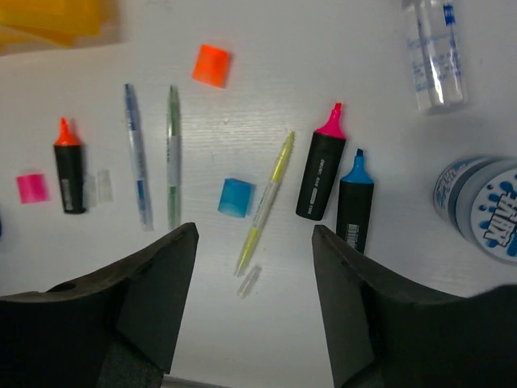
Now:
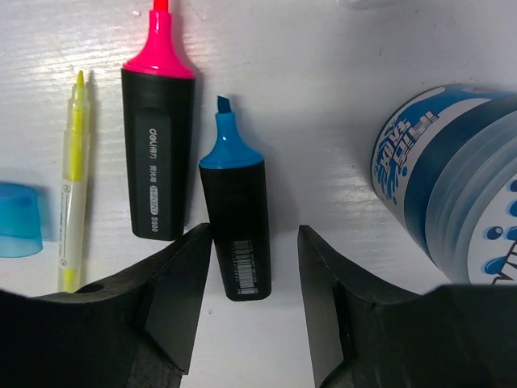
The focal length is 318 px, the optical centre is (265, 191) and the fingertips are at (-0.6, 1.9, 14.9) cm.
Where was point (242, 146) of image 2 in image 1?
[364, 174]
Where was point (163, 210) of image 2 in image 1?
[316, 202]
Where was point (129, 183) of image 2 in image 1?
[302, 186]
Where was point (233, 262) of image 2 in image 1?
[345, 236]
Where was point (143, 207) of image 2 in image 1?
[306, 199]
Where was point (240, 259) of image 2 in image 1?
[350, 235]
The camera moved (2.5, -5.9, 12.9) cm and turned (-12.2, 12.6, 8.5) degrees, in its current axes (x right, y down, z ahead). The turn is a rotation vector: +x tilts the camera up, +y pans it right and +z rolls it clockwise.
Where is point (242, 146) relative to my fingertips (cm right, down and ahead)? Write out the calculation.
Match in image 1: (364, 174)
Lens distortion: small
With the camera's turn undone = (364, 174) rotated by (12.2, -12.6, -8.5) degrees = (285, 97)
Disparity in y = 97 - 146 = -49 px
Pixels from centre = 97 - 191 = -94 px
Depth = (focal length * move down - pixels from centre * move ahead) / disparity = (318 * (-5.9) - (-94) * 12.9) / (-49) = (-1876.2 - (-1212.6)) / (-49) = -663.6 / (-49) = 13.5 cm
Right of the camera = (x - centre x) * depth / focal length = (242 - 265) * 13.5 / 318 = -1.0 cm
Down from the camera = (y - centre y) * depth / focal length = (146 - 191) * 13.5 / 318 = -1.9 cm
Offset = (right, down, depth) - fingertips = (-1.0, -1.9, 13.5) - (-0.6, 1.9, 14.9) = (-0.4, -3.8, -1.4) cm
Between the fingers? no
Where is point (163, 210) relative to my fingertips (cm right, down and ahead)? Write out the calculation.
Match in image 1: (316, 202)
Lens distortion: small
With the camera's turn undone = (316, 202) rotated by (12.2, -12.6, -8.5) degrees = (242, 131)
Disparity in x = 242 - 163 = 79 px
Pixels from centre = 242 - 265 = -23 px
Depth = (focal length * move right - pixels from centre * move ahead) / disparity = (318 * 2.5 - (-23) * 12.9) / 79 = (795 - (-296.7)) / 79 = 1091.7 / 79 = 13.8 cm
Right of the camera = (x - centre x) * depth / focal length = (163 - 265) * 13.8 / 318 = -4.4 cm
Down from the camera = (y - centre y) * depth / focal length = (210 - 191) * 13.8 / 318 = 0.8 cm
Offset = (right, down, depth) - fingertips = (-4.4, 0.8, 13.8) - (-0.6, 1.9, 14.9) = (-3.8, -1.1, -1.1) cm
Between the fingers? maybe
